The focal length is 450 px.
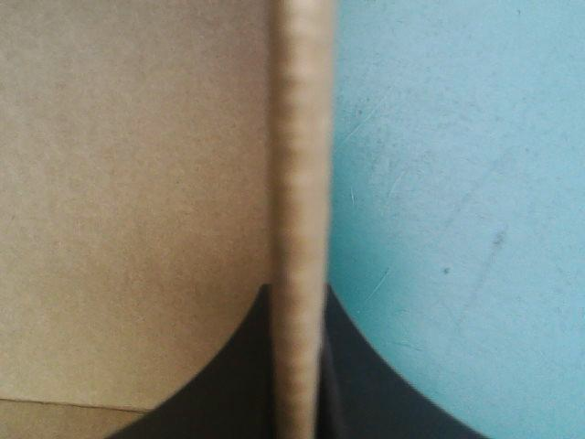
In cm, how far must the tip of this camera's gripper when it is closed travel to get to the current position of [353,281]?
18.1

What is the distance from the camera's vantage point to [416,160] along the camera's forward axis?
29.5cm

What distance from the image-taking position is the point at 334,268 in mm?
299

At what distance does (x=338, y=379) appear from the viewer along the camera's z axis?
0.251 ft

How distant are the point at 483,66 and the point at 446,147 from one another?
57mm

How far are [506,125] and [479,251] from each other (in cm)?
8.1

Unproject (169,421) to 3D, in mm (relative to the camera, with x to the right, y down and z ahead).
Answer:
(-17, 30, 62)

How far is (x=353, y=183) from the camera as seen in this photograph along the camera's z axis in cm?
30.0

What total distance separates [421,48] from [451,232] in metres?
0.121

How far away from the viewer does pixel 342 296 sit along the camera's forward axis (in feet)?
0.976

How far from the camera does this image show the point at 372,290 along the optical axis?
295 millimetres

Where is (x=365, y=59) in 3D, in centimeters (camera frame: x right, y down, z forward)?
(4.9, -9.2, 30.2)

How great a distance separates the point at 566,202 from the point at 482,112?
0.075 m

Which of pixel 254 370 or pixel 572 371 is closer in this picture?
pixel 254 370

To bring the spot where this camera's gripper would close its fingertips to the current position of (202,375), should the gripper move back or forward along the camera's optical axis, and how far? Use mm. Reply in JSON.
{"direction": "back", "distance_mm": 47}

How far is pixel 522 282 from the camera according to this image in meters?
0.281

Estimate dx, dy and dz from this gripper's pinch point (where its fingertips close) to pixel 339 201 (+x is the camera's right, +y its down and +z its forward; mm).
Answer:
(31, -30, 179)

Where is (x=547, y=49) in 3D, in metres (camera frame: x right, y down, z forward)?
(0.160, -0.093, 0.286)

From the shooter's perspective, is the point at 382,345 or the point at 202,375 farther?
the point at 382,345

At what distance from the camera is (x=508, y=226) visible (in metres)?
0.284

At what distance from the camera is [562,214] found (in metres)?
0.280

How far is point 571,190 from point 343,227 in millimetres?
141

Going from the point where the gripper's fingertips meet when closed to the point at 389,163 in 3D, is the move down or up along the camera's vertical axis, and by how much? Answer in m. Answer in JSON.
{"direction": "up", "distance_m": 0.055}

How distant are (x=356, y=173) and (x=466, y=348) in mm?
130
